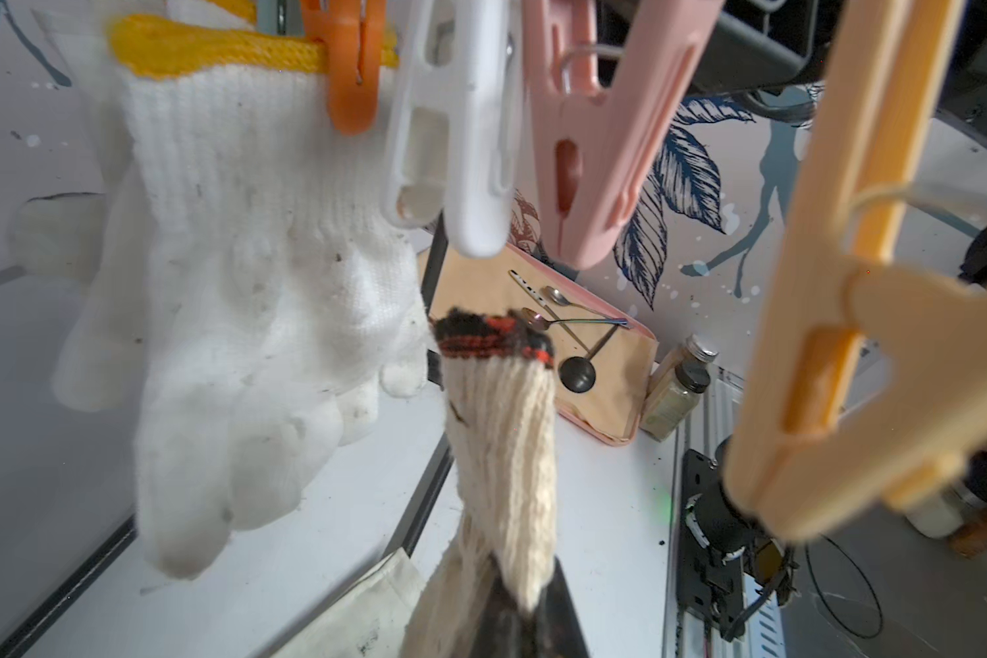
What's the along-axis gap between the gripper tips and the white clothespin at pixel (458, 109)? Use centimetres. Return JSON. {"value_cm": 1.4}
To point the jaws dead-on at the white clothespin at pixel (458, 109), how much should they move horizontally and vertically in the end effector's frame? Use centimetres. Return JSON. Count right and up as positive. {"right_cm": -1.0, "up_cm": 8.5}
